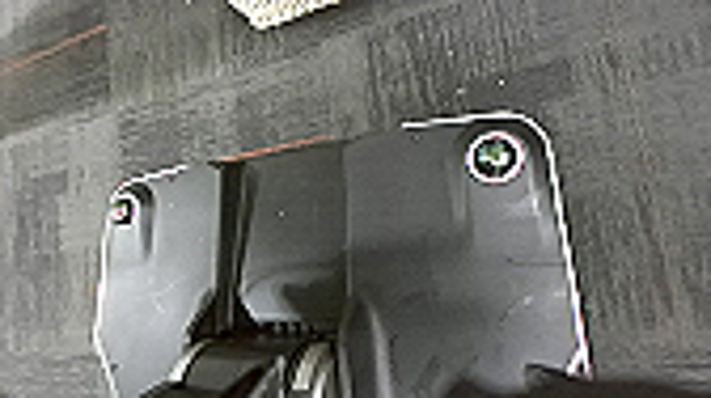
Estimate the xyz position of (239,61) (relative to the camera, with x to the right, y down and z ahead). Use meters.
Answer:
(-0.247, -0.327, 0.857)

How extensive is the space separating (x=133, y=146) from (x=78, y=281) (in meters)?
0.406

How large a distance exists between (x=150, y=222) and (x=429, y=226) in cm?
41.6

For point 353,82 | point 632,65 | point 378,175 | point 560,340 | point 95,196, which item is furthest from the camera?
point 95,196

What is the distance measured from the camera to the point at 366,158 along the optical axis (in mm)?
468

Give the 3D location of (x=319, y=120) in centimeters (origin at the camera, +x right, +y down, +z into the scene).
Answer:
(-5.4, -17.2, 77.8)

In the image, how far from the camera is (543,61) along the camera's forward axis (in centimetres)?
63.5

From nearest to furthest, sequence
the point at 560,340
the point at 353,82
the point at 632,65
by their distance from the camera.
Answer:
the point at 560,340 → the point at 632,65 → the point at 353,82

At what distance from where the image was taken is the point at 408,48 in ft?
2.359

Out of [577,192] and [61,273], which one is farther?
[61,273]

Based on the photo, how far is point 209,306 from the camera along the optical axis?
0.499 metres

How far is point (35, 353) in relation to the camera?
3.420ft

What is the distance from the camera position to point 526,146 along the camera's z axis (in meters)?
0.386

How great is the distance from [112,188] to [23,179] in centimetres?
37.7

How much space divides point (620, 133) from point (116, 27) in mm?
1201

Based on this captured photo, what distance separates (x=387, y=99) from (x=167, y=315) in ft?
1.760

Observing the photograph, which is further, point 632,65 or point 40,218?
point 40,218

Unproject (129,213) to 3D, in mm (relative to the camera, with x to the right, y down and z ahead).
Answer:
(-335, 18, 571)

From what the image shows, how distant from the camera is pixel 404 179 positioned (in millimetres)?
443

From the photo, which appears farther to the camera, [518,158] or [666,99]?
[666,99]

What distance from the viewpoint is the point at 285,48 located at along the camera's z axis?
2.675 feet

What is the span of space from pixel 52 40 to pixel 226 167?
99.4cm

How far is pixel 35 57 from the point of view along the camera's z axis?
1.119 meters
